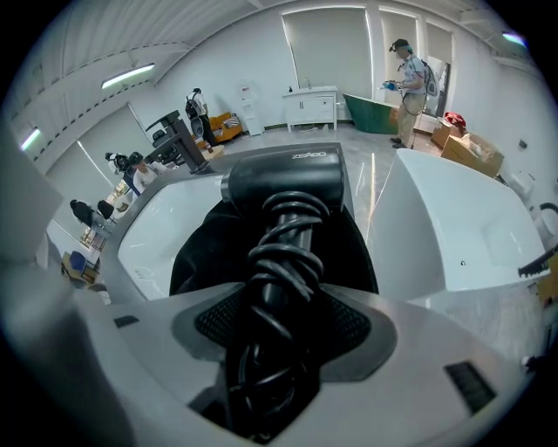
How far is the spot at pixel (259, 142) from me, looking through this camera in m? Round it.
Approximately 2.5 m.
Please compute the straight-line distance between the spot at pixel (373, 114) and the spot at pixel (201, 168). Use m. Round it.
Approximately 2.9 m.
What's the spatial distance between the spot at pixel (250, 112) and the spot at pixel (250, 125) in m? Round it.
Approximately 0.3 m.
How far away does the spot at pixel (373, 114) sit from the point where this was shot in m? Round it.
Approximately 1.6 m.
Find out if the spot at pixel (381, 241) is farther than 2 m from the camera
No.
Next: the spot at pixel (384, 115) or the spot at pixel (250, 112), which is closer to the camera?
The spot at pixel (384, 115).
